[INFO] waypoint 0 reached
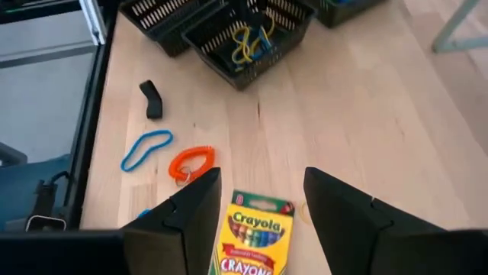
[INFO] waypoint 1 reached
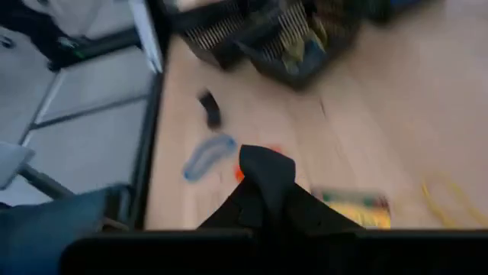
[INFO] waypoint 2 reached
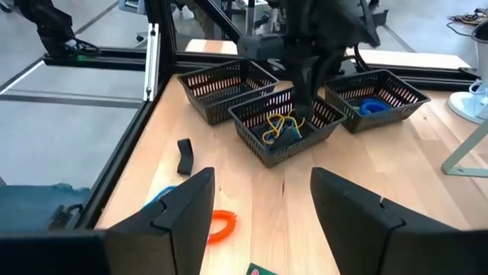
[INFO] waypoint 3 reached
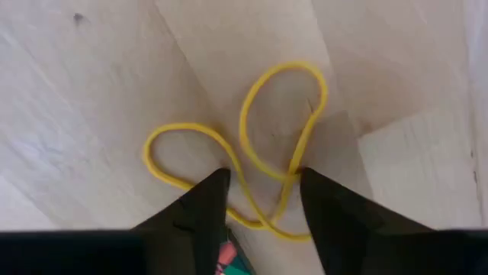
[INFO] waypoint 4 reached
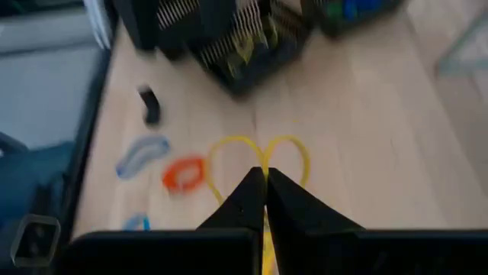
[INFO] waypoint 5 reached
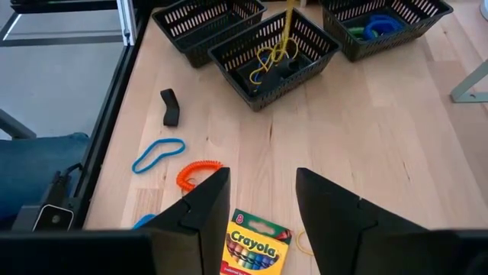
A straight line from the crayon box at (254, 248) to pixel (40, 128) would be 164 cm long.
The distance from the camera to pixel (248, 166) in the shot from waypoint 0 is 30 cm.
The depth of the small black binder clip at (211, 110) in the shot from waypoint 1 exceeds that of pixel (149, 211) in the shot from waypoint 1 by 6 cm.
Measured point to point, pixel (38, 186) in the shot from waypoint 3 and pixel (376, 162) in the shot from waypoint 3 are 14 cm apart.
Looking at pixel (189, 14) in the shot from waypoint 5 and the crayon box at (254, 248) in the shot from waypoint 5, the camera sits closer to the crayon box at (254, 248) in the shot from waypoint 5.
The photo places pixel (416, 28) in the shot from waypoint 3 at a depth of 8 cm.
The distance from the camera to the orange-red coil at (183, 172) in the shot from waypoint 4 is 31 cm.
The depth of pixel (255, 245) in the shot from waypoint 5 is 27 cm.
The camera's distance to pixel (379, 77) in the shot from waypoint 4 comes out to 34 cm.
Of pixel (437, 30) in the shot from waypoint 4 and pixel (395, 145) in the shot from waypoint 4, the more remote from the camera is pixel (437, 30) in the shot from waypoint 4.
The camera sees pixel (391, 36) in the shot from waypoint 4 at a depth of 37 cm.
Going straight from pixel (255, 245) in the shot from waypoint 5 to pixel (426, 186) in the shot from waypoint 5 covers 21 cm.
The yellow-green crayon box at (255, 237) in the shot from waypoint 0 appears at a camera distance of 25 cm.
